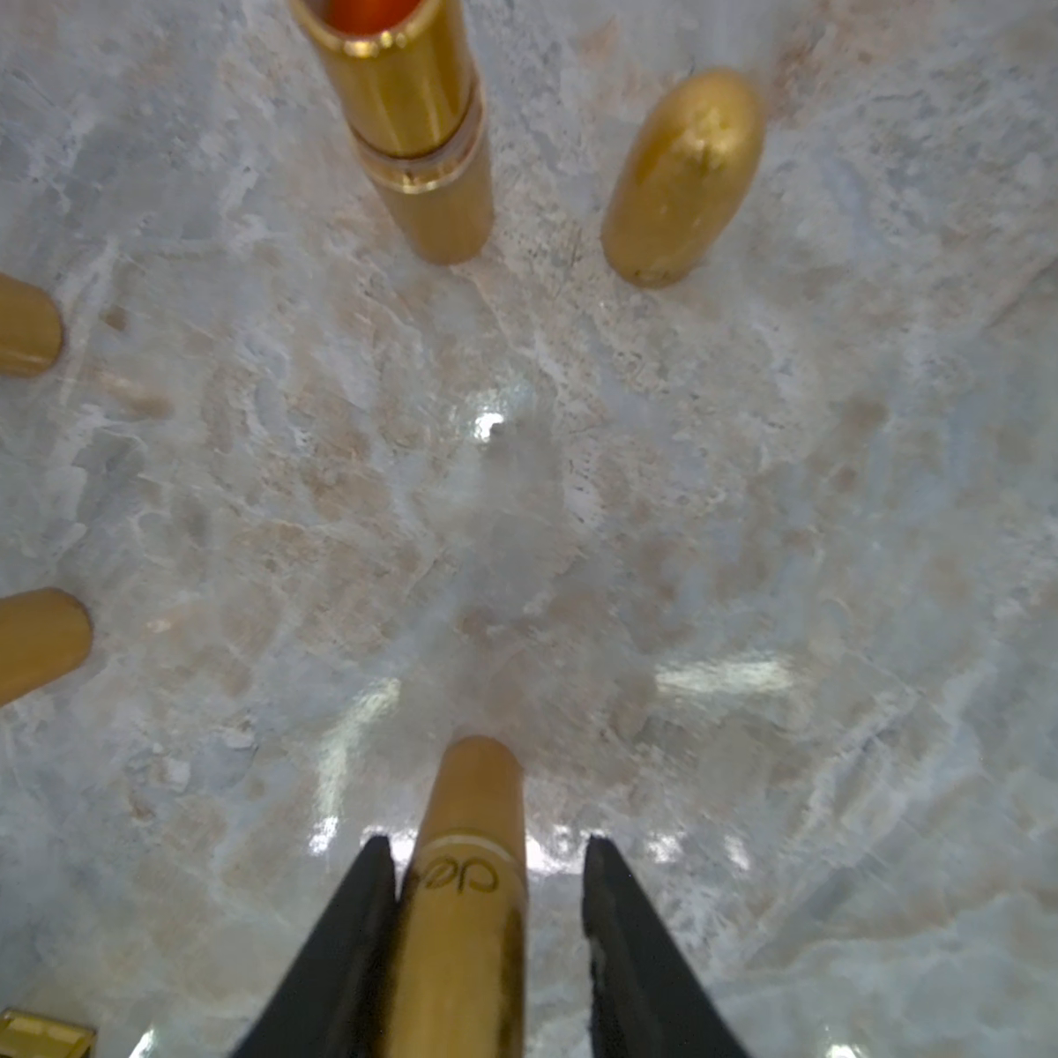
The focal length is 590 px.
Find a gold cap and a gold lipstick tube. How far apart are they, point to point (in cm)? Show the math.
Gold cap: pixel (696, 152), depth ≈ 7.8 cm
Gold lipstick tube: pixel (402, 75), depth ≈ 6.2 cm
Offset across the image ≈ 3.6 cm
Depth offset = 7.8 - 6.2 = 1.6 cm
Straight-line distance = sqrt(offset across the image^2 + depth offset^2) = sqrt(3.6^2 + 1.6^2) = 3.9 cm
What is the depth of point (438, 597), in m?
0.122
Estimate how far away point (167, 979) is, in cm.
13.4
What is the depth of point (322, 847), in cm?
12.8
